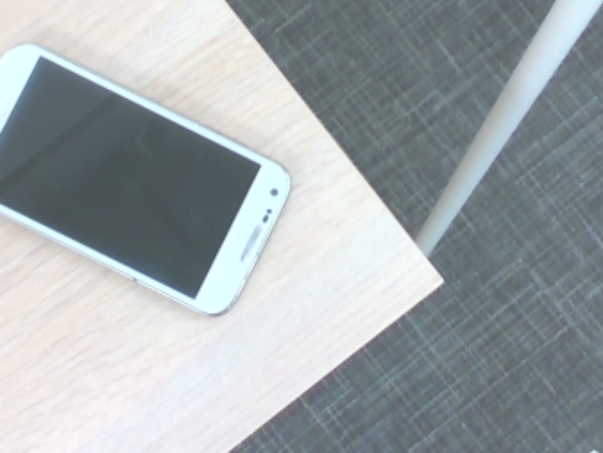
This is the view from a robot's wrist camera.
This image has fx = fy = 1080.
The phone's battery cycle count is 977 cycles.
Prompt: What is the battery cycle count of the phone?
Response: The phone's battery cycle count is 977 cycles.

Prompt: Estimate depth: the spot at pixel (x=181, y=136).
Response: 0.43 metres

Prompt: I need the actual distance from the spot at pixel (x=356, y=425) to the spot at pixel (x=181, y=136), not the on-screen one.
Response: 0.76 metres

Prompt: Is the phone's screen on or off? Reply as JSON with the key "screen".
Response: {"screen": "off"}

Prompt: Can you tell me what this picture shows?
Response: A white smartphone lies near the corner of a light wooden table, with dark grey carpet and a pale pole visible beyond the edge.

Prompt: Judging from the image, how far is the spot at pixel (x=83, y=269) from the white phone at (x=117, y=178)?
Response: 0.04 metres

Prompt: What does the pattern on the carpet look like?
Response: The carpet has a crosshatched, woven-looking pattern of fine lighter lines.

